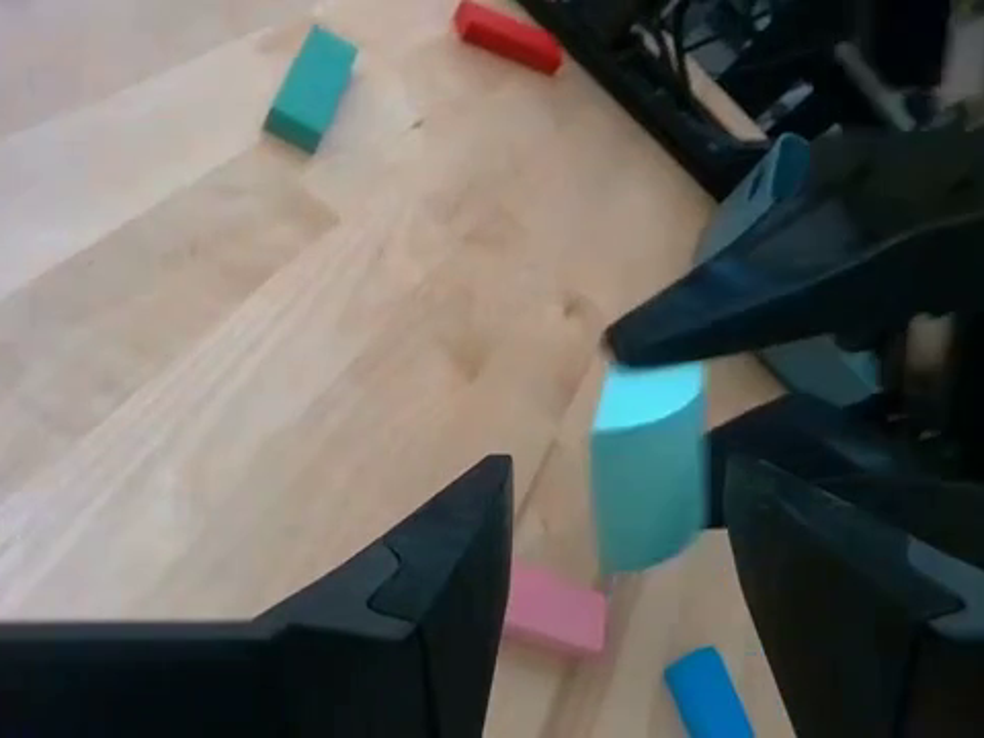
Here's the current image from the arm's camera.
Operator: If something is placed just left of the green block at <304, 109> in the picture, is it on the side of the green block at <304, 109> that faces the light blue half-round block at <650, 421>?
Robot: No
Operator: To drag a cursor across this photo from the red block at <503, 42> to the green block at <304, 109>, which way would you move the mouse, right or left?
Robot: Left
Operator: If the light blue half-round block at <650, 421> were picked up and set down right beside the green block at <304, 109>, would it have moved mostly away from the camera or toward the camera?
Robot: Away from the camera
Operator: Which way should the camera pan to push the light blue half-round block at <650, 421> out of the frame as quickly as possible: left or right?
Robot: Left
